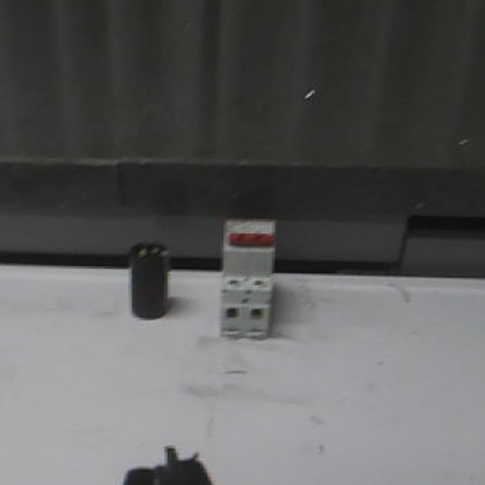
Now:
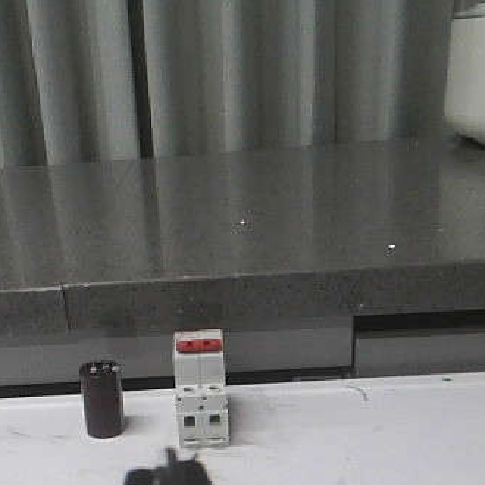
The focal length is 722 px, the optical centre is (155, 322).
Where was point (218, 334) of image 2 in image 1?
[270, 227]
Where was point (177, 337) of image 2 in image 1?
[229, 226]
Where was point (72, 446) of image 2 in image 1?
[116, 324]
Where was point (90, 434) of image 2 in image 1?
[134, 314]
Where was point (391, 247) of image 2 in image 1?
[461, 143]
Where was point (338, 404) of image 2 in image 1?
[380, 304]
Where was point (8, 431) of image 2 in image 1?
[56, 301]
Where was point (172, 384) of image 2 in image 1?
[219, 268]
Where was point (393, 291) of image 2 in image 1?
[454, 194]
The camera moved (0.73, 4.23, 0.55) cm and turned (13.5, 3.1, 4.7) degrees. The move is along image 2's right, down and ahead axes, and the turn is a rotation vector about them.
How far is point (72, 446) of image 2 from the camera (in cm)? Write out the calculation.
Same point in image 1: (116, 324)
Lens distortion: small
With the camera's turn undone = (116, 324) rotated by (-13.5, -3.1, -4.7) degrees = (82, 503)
Parallax in y = 503 - 446 = 57 px
Pixels from centre = 503 - 322 = 181 px
Depth = (focal length * move down - pixels from centre * move ahead) / parallax = (722 * 4.23 - 181 * 0.55) / 57 = (3054.06 - 99.55) / 57 = 2954.51 / 57 = 51.8 cm
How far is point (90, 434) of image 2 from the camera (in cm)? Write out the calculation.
Same point in image 1: (134, 314)
Lens distortion: small
With the camera's turn undone = (134, 314) rotated by (-13.5, -3.1, -4.7) degrees = (100, 490)
Parallax in y = 490 - 434 = 56 px
Pixels from centre = 490 - 322 = 168 px
Depth = (focal length * move down - pixels from centre * move ahead) / parallax = (722 * 4.23 - 168 * 0.55) / 56 = (3054.06 - 92.4) / 56 = 2961.66 / 56 = 52.9 cm
